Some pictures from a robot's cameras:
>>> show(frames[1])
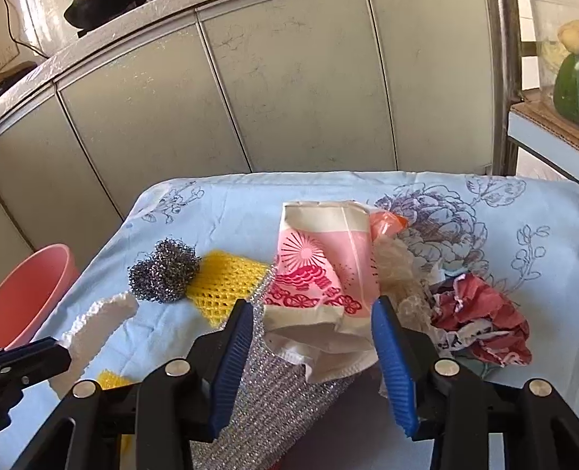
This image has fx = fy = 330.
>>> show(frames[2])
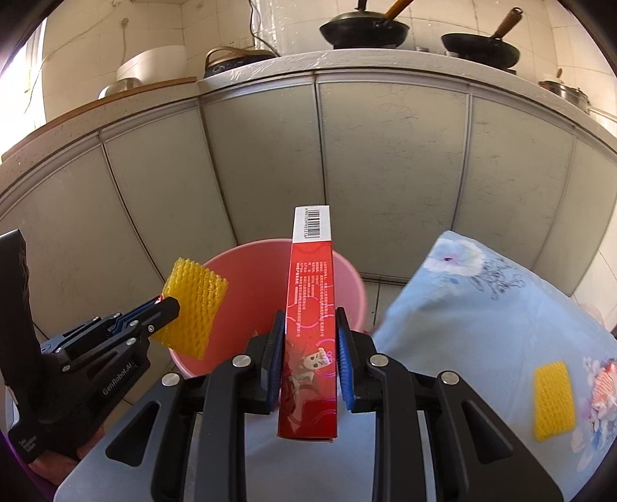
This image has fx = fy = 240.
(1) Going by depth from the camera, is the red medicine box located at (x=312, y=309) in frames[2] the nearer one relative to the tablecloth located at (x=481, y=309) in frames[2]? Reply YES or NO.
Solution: YES
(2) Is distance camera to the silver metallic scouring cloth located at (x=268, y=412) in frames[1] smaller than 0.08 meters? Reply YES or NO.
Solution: NO
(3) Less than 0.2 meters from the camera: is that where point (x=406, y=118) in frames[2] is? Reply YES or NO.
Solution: NO
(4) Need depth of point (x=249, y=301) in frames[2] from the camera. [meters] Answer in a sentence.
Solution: Point (x=249, y=301) in frames[2] has a depth from the camera of 0.357 meters.
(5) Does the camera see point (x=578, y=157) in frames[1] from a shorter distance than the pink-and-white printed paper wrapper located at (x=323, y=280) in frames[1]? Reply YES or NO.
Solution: NO
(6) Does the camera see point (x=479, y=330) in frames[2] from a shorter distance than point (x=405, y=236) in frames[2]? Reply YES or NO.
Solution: YES
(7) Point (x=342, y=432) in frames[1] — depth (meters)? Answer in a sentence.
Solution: The estimated depth of point (x=342, y=432) in frames[1] from the camera is 0.159 meters.
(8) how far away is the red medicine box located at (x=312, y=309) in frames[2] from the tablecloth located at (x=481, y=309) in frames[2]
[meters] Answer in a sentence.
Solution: Taking depth into account, the tablecloth located at (x=481, y=309) in frames[2] and the red medicine box located at (x=312, y=309) in frames[2] are 0.218 meters apart.
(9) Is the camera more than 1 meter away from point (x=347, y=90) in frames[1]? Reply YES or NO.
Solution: NO
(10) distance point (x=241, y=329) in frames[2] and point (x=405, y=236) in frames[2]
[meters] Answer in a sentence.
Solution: As the crow flies, point (x=241, y=329) in frames[2] to point (x=405, y=236) in frames[2] is 0.574 meters.
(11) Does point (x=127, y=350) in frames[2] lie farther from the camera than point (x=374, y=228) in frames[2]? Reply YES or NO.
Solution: NO
